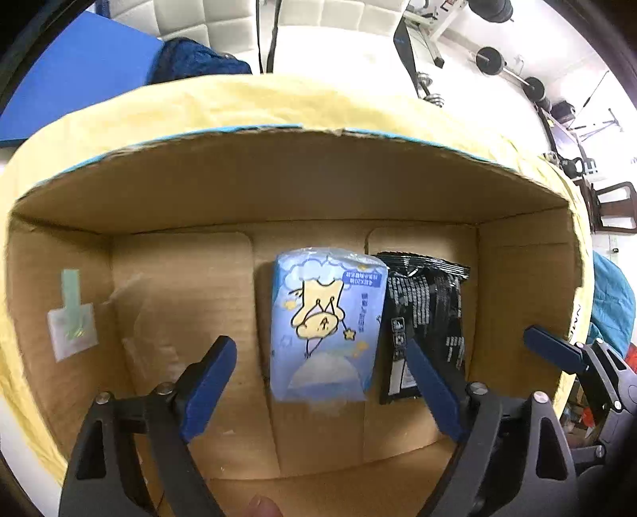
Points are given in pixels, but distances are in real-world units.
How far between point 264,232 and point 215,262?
1.79 inches

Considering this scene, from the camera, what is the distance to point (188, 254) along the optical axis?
17.5 centimetres

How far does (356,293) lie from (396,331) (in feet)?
0.163

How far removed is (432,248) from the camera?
0.215 metres

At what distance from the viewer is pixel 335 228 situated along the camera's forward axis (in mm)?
197

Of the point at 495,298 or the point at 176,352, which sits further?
the point at 495,298

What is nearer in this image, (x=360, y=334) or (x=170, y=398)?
(x=170, y=398)

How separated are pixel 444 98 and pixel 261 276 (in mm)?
1623

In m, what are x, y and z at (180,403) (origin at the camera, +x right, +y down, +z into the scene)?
(-0.046, 0.044, 0.062)

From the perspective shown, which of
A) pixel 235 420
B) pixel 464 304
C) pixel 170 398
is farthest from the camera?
pixel 464 304

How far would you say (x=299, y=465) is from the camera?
19.5 cm

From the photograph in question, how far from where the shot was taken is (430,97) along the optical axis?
0.953m

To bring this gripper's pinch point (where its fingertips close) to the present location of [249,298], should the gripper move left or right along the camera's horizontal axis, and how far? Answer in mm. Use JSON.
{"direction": "left", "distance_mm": 55}

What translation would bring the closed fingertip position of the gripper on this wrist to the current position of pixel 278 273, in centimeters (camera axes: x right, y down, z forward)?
(-2.8, -3.3, 3.3)

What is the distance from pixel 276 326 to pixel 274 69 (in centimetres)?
67.9

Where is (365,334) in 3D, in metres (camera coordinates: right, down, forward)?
(0.035, 0.049, 0.179)

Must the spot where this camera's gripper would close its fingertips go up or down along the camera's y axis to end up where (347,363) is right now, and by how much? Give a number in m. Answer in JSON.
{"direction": "down", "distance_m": 0.037}

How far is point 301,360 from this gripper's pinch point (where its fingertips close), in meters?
0.053

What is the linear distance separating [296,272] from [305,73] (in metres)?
0.638

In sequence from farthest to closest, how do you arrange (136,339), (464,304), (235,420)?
(464,304) → (235,420) → (136,339)

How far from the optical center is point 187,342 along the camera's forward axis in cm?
17.4

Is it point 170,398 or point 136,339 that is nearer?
point 170,398

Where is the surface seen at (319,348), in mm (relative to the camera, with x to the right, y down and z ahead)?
(0, 58, 173)

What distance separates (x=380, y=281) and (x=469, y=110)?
5.620ft

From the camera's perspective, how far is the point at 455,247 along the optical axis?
220mm

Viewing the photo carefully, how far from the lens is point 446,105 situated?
3.567 feet

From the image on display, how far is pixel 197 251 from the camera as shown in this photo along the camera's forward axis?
17.6 cm
